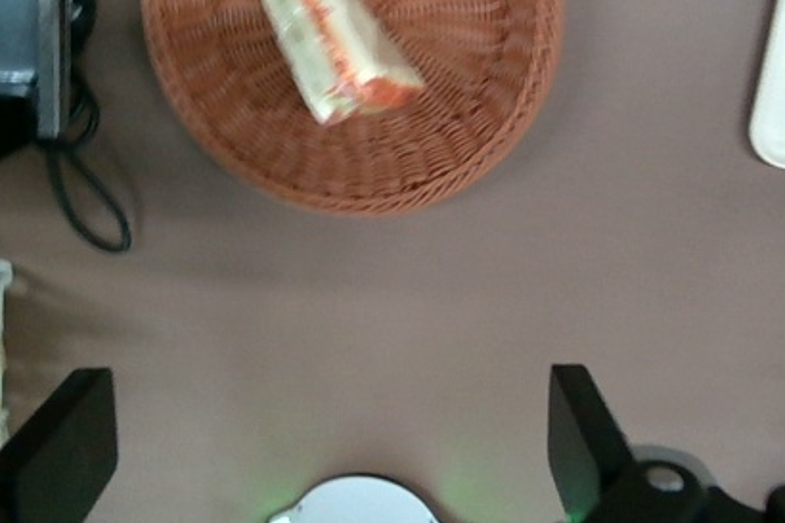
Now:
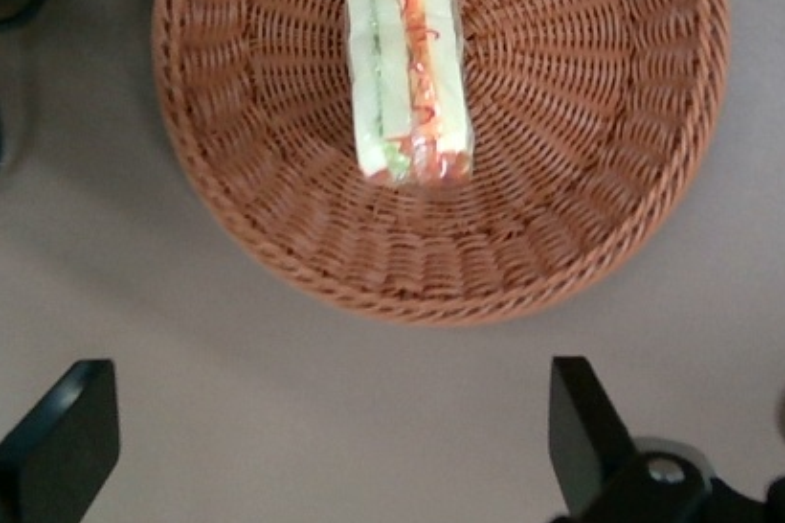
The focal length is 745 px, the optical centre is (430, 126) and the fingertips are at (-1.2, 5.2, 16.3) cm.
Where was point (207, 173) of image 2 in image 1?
[249, 169]
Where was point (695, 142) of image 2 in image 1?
out of view
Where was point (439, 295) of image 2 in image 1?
[439, 175]
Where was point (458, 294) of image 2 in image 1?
[452, 167]
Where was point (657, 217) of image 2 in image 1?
[550, 51]
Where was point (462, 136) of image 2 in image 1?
[372, 67]
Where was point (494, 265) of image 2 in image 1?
[469, 136]
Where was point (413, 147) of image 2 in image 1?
[342, 91]
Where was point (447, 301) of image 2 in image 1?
[445, 176]
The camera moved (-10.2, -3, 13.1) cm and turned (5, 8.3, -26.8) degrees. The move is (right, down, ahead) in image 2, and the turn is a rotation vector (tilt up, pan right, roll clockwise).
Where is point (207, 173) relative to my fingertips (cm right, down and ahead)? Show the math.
Match in image 1: (249, 169)
Lens distortion: small
With the camera's turn undone = (249, 169) rotated by (-5, -8.3, 26.8) degrees = (117, 119)
Disparity in x = 117 - 207 = -90 px
Pixels from centre = 117 - 430 = -313 px
Depth = (focal length · move right - pixels from centre · move ahead) / disparity = (745 · (-10.2) - (-313) · 13.1) / (-90) = (-7599 - (-4100.3)) / (-90) = -3498.7 / (-90) = 38.9 cm
Right of the camera = (x - centre x) · depth / focal length = (207 - 430) · 38.9 / 745 = -11.6 cm
Down from the camera = (y - centre y) · depth / focal length = (173 - 126) · 38.9 / 745 = 2.5 cm
Offset = (right, down, depth) - fingertips = (-11.6, 2.5, 38.9) - (-1.2, 5.2, 16.3) = (-10.4, -2.7, 22.6) cm
Between the fingers? no
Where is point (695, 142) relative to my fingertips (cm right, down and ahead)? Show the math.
Match in image 1: out of view, so can't triangulate
Estimated depth ≈ 38.0 cm
Right of the camera = (x - centre x) · depth / focal length = (695 - 430) · 38.0 / 745 = 13.5 cm
Down from the camera = (y - centre y) · depth / focal length = (142 - 126) · 38.0 / 745 = 0.8 cm
Offset = (right, down, depth) - fingertips = (13.5, 0.8, 38.0) - (-1.2, 5.2, 16.3) = (14.7, -4.4, 21.7) cm
Between the fingers? no
